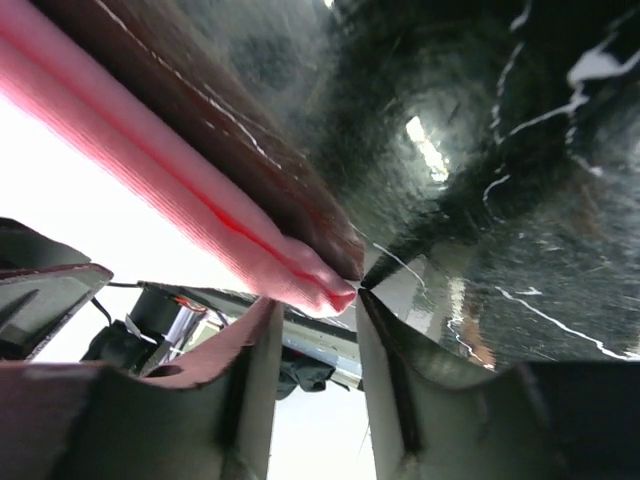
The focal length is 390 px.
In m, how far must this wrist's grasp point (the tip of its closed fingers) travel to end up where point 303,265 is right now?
0.03

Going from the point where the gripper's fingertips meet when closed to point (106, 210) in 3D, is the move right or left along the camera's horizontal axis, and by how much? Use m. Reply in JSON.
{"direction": "left", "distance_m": 0.052}

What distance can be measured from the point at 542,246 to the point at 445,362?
29 mm

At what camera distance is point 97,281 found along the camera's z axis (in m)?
0.23

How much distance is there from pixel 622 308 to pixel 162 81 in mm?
99

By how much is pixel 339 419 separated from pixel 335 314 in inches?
44.25

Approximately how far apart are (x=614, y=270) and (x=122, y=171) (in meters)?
0.09

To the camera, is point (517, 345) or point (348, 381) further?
point (348, 381)

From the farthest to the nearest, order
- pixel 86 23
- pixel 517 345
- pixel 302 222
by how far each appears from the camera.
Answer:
pixel 517 345
pixel 302 222
pixel 86 23

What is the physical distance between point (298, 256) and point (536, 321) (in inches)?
2.67

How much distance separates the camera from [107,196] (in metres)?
0.09

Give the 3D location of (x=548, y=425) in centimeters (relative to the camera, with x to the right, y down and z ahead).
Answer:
(1.8, 1.4, 3.1)

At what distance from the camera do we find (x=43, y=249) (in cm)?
26.0

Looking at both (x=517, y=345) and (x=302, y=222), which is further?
(x=517, y=345)

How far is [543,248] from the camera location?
6.9 cm

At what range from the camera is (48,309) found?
22.3cm

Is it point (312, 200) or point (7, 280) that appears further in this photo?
point (7, 280)

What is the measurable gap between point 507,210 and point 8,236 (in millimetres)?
296

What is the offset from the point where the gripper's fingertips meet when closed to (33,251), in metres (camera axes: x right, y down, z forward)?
(-0.191, -0.015, 0.108)

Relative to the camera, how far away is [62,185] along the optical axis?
92mm

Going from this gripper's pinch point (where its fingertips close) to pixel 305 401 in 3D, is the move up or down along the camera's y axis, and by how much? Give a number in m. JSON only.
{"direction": "down", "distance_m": 0.447}

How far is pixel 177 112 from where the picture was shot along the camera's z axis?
0.08 metres

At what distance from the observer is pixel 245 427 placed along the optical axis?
7.4 cm

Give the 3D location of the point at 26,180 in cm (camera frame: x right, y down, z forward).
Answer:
(-7.6, -1.6, 9.9)

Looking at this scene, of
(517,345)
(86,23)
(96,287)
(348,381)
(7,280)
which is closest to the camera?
(86,23)

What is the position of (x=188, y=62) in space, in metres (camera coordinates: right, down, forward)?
(-0.021, -0.029, 0.061)

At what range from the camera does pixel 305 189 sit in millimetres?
87
